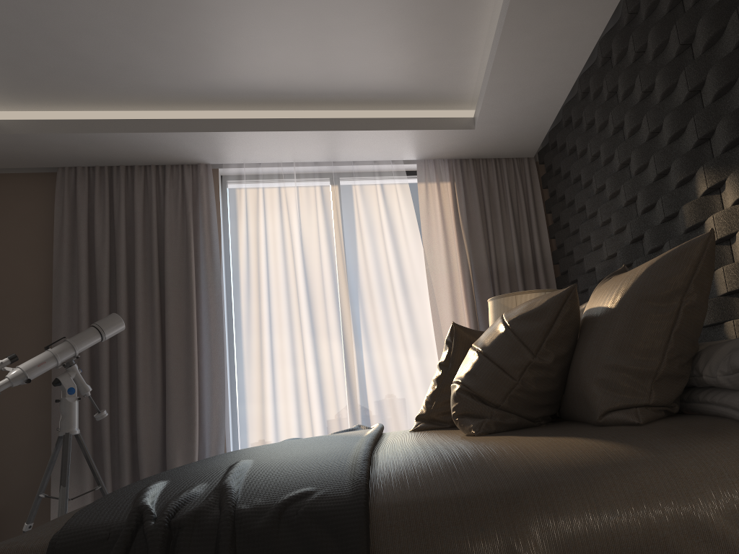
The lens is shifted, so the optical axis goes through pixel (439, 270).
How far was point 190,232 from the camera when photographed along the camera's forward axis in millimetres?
4319

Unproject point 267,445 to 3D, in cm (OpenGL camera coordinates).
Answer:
(-63, -64, -231)

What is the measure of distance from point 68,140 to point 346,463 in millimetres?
3491

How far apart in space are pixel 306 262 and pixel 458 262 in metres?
1.13

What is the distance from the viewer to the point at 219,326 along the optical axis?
14.0ft

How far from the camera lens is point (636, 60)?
3.01 m

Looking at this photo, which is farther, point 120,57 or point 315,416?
point 315,416

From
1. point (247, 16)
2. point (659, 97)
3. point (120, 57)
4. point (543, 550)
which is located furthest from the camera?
point (120, 57)

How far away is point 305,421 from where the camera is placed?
4263mm

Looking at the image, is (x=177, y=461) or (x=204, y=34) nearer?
(x=204, y=34)

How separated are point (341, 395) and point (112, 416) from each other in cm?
146

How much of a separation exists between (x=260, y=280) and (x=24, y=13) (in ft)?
6.86

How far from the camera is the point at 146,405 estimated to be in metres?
4.00

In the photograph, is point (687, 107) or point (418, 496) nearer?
point (418, 496)

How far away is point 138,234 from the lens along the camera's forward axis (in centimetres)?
425

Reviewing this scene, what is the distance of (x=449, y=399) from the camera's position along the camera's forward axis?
2.32 meters

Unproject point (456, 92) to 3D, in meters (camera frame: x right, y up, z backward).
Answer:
(0.12, 1.18, -4.21)

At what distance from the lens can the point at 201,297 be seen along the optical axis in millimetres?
4303

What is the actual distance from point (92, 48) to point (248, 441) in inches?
98.8

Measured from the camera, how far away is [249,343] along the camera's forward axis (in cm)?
432

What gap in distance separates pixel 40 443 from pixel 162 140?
206cm

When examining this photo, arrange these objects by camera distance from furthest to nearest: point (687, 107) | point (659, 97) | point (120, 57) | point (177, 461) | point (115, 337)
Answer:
point (115, 337)
point (177, 461)
point (120, 57)
point (659, 97)
point (687, 107)

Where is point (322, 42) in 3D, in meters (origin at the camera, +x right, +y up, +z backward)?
(-0.63, 1.25, -3.46)
